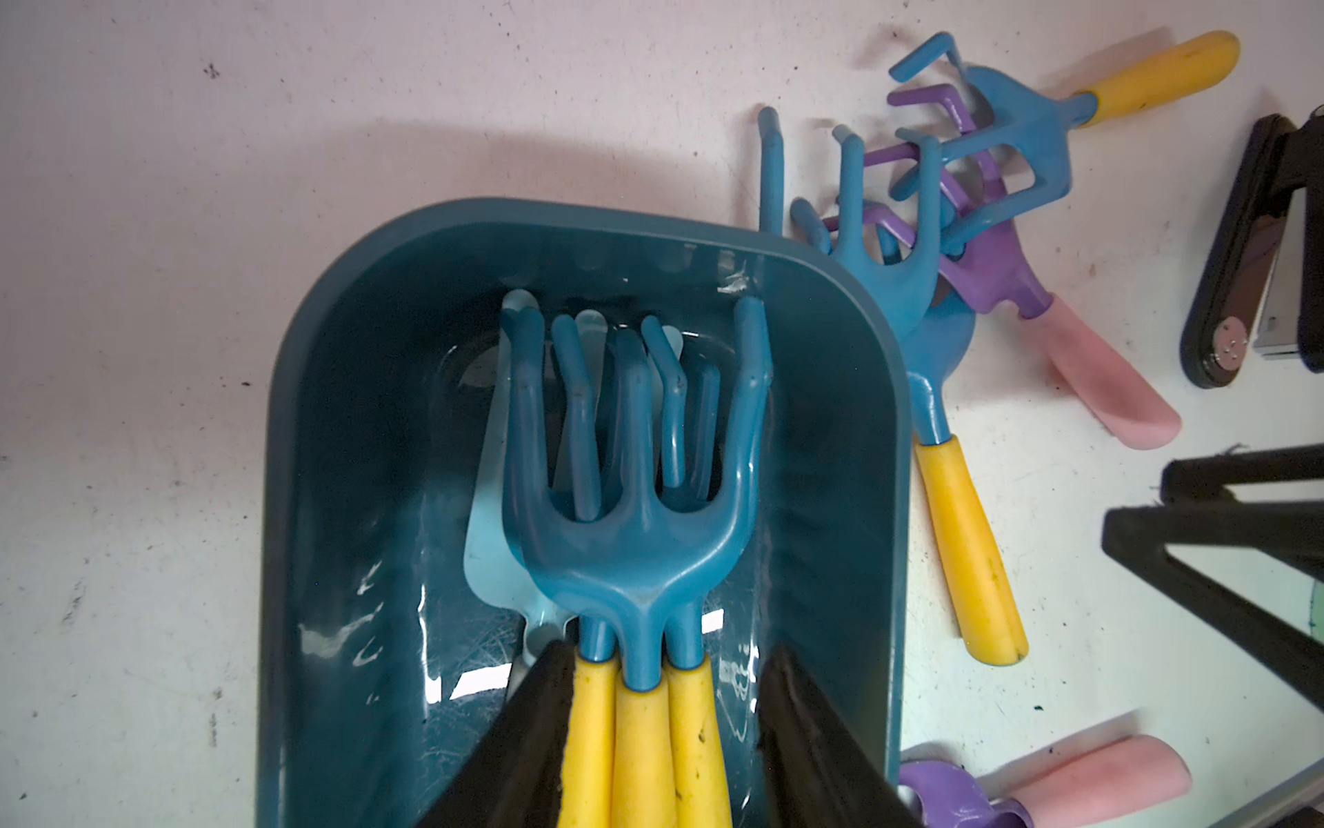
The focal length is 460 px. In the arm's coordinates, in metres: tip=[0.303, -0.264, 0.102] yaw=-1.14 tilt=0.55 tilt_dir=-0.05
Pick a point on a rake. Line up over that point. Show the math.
Rake: at (631, 553)
Spot straight below the gripper: (621, 585)
Offset right in the image ≈ 0.003 m
Offset up in the image ≈ 0.010 m
Image right, in the arm's axes = (cos(yaw), sin(yaw)) = (cos(-1.14), sin(-1.14)) = (0.418, -0.909)
Image up, in the arm's axes = (-sin(yaw), cos(yaw)) = (0.909, 0.418)
Move = offset right × image right + offset up × image up = 0.003 × (0.418, -0.909) + 0.010 × (0.909, 0.418) = (0.010, 0.001) m
New position = tip + move = (0.303, -0.264) + (0.010, 0.001) = (0.313, -0.263) m
Length of the move = √(0.010² + 0.001²) = 0.010 m
Lined up already (within 0.02 m)? 0.010 < 0.02, so yes
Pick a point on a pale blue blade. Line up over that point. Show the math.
Pale blue blade: at (494, 566)
Spot straight below the gripper: (621, 585)
Offset right in the image ≈ -0.039 m
Offset up in the image ≈ -0.002 m
Image right, in the arm's axes = (cos(yaw), sin(yaw)) = (cos(-1.14), sin(-1.14)) = (0.418, -0.909)
Image up, in the arm's axes = (-sin(yaw), cos(yaw)) = (0.909, 0.418)
Move = offset right × image right + offset up × image up = -0.039 × (0.418, -0.909) + (-0.002) × (0.909, 0.418) = (-0.018, 0.035) m
New position = tip + move = (0.303, -0.264) + (-0.018, 0.035) = (0.285, -0.229) m
Length of the move = √((-0.018)² + 0.035²) = 0.039 m
Lined up already (within 0.02 m)? 0.039 ≥ 0.02, so no
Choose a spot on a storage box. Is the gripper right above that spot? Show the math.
Storage box: at (336, 501)
Spot straight below the gripper: (621, 585)
Offset right in the image ≈ -0.073 m
Offset up in the image ≈ 0.029 m
Image right, in the arm's axes = (cos(yaw), sin(yaw)) = (cos(-1.14), sin(-1.14)) = (0.418, -0.909)
Image up, in the arm's axes = (-sin(yaw), cos(yaw)) = (0.909, 0.418)
Move = offset right × image right + offset up × image up = -0.073 × (0.418, -0.909) + 0.029 × (0.909, 0.418) = (-0.004, 0.078) m
New position = tip + move = (0.303, -0.264) + (-0.004, 0.078) = (0.299, -0.186) m
Length of the move = √((-0.004)² + 0.078²) = 0.078 m
Lined up (within 0.02 m)? 0.078 ≥ 0.02, so no
